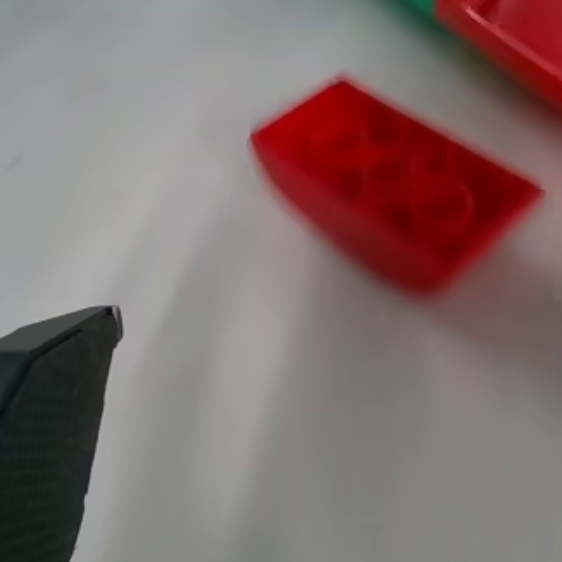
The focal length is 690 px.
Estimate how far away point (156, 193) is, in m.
0.18
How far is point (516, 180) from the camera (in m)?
0.15
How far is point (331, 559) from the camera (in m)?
0.12
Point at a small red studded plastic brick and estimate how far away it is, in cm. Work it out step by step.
Location: (392, 197)
Edges: (348, 253), (420, 122)
Apparent size = √((420 - 348)² + (253 - 122)²) = 149 px
Real size ≈ 3.5 cm
Distance = focal length · real size / apparent size = 690 · 3.5 / 149 = 16.2 cm
